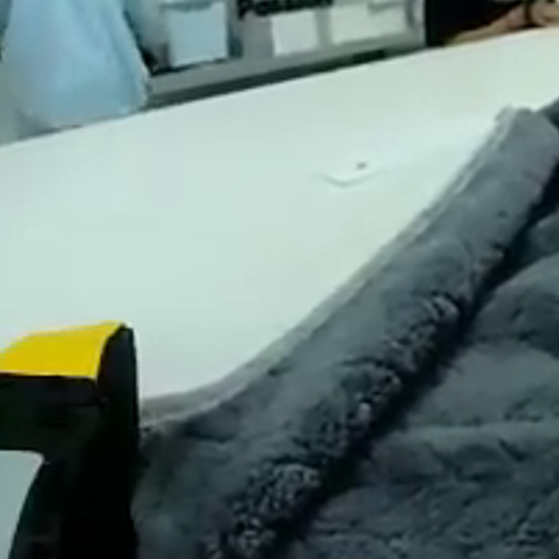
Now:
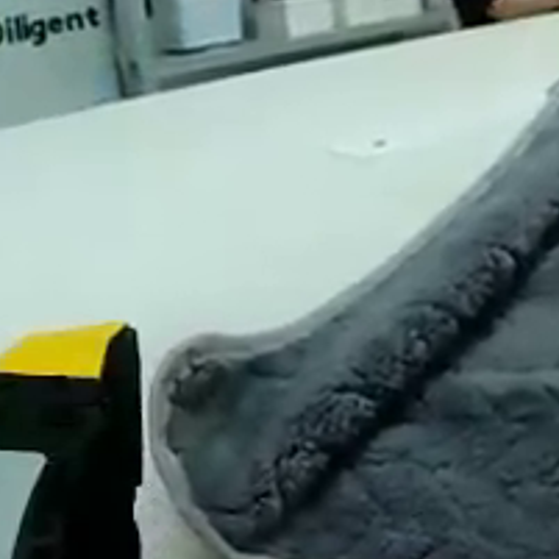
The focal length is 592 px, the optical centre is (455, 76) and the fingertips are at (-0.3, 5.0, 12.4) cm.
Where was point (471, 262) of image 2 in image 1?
[413, 315]
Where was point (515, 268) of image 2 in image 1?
[460, 316]
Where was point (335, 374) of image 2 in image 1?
[275, 443]
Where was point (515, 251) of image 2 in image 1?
[459, 300]
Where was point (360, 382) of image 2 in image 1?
[302, 452]
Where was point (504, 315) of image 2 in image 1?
[450, 364]
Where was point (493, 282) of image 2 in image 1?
[437, 334]
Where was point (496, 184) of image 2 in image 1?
[435, 224]
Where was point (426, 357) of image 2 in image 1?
[371, 418]
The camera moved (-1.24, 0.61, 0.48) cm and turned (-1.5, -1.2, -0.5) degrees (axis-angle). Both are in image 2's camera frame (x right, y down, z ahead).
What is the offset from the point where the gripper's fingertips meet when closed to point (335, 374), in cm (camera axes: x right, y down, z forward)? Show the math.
In image 1: (275, 443)
Lens distortion: too large to triangulate
Depth ≈ 14.5 cm
Right of the camera ≈ -3.3 cm
Down from the camera ≈ 8.1 cm
Offset = (right, down, depth) - fingertips = (-3.3, 8.1, 14.5) - (-0.3, 5.0, 12.4) = (-3.0, 3.1, 2.1) cm
Would closing now pinch that exact spot? no
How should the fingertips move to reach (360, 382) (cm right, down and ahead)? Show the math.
In image 1: (302, 452)
Lens distortion: too large to triangulate
Depth ≈ 14.3 cm
Right of the camera ≈ -2.6 cm
Down from the camera ≈ 8.2 cm
Offset = (right, down, depth) - fingertips = (-2.6, 8.2, 14.3) - (-0.3, 5.0, 12.4) = (-2.3, 3.2, 1.9) cm
Would closing now pinch that exact spot? no
